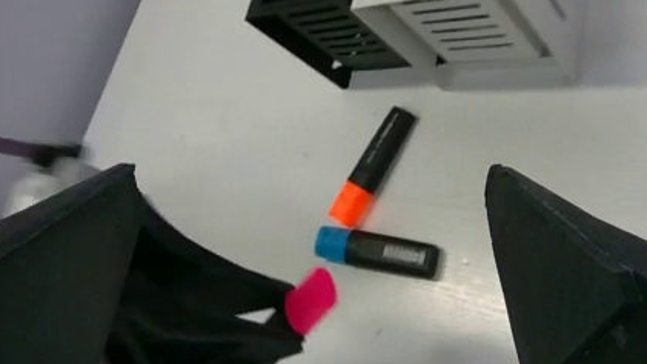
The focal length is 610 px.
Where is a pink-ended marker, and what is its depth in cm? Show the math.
Pixel: (312, 298)
Edges: (289, 322), (332, 278)
Apparent span = √((332 - 289)² + (322 - 278)²) = 62 px
Real span ≈ 3.4 cm
Depth = focal length × real span / apparent span = 610 × 3.4 / 62 = 33.5 cm
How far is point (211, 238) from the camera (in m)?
0.581
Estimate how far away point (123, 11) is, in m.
0.949
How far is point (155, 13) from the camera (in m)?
0.854
